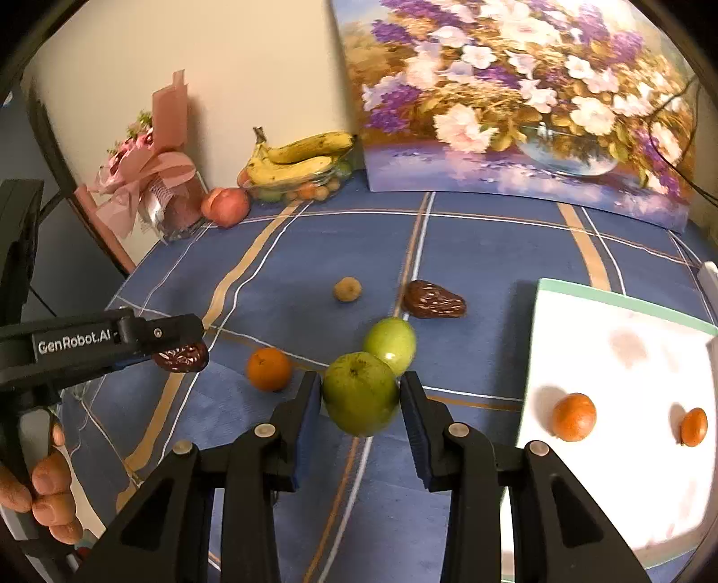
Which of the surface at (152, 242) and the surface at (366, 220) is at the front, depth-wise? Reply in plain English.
Depth-wise, of the surface at (152, 242) and the surface at (366, 220), the nearer is the surface at (366, 220).

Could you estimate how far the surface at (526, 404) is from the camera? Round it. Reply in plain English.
The range from the camera to the surface at (526, 404) is 14 cm.

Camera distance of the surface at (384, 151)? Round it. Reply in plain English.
The surface at (384, 151) has a depth from the camera of 36 cm.

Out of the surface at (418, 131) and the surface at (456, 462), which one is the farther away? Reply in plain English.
Of the two, the surface at (418, 131) and the surface at (456, 462), the farther is the surface at (418, 131).

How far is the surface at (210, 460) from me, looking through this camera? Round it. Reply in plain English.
The depth of the surface at (210, 460) is 6 cm.

